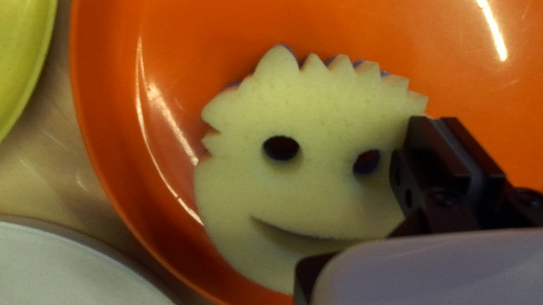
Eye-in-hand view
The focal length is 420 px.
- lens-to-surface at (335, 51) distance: 193mm.
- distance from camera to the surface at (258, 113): 157mm.
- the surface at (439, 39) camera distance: 193mm.
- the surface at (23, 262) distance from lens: 216mm.
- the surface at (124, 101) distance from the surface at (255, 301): 118mm.
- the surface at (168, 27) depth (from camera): 185mm.
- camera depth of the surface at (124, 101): 191mm.
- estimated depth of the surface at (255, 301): 215mm.
